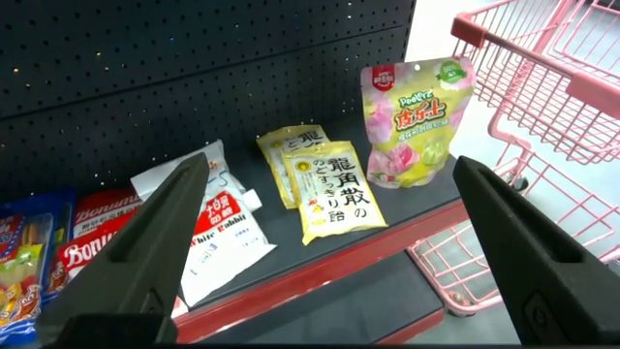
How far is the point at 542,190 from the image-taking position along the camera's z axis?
126.2 centimetres

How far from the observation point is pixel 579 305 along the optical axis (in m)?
0.069

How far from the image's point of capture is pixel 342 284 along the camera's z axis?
0.851 metres

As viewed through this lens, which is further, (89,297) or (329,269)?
(329,269)

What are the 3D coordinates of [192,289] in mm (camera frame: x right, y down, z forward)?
(-154, 144, 422)

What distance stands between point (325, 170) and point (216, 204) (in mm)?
188

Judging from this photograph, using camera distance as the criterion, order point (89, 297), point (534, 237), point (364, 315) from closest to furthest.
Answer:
point (89, 297) → point (534, 237) → point (364, 315)

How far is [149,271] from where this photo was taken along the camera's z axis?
0.078m

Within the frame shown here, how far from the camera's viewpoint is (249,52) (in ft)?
1.702

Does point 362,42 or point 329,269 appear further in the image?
point 362,42

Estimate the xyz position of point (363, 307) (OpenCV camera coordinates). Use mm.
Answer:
(143, 324, 812)

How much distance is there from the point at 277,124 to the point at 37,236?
1.383ft

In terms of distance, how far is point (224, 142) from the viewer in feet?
1.991

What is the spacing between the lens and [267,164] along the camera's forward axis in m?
0.589

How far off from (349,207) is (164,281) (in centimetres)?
42.2

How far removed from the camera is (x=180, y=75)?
1.627 ft

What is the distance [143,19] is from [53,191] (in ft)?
1.057

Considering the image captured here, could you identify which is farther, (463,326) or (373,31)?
(463,326)

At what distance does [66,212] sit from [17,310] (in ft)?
0.547

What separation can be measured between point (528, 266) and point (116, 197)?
59.4 cm

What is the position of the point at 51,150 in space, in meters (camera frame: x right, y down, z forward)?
(-0.396, -0.048, 0.488)

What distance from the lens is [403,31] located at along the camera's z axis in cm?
61.4

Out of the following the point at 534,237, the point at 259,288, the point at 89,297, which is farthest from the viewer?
the point at 259,288
